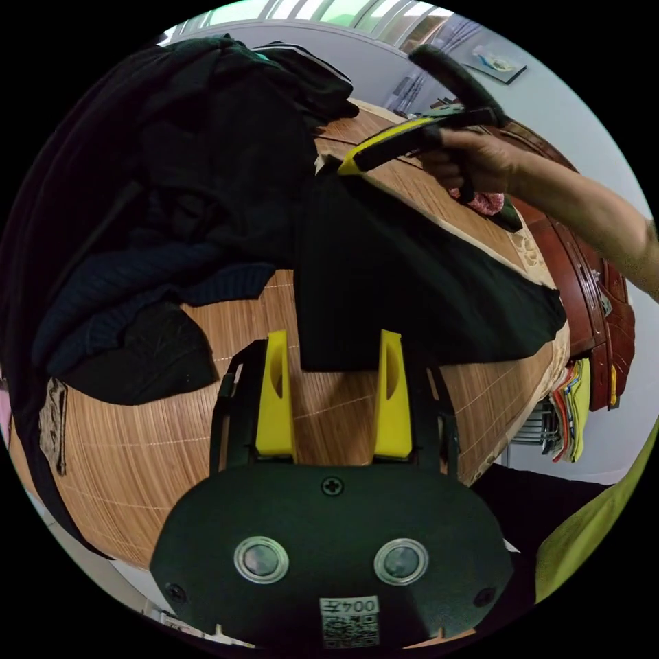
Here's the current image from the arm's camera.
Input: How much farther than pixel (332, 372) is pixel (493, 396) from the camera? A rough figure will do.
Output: Roughly 9cm.
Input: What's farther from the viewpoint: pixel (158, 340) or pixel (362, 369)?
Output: Pixel (362, 369).
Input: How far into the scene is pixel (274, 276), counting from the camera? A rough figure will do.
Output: Roughly 25cm.
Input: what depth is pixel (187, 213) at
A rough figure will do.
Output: Roughly 15cm.
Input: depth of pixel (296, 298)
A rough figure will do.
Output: Roughly 25cm.
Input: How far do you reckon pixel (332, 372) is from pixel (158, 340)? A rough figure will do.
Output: Roughly 20cm.
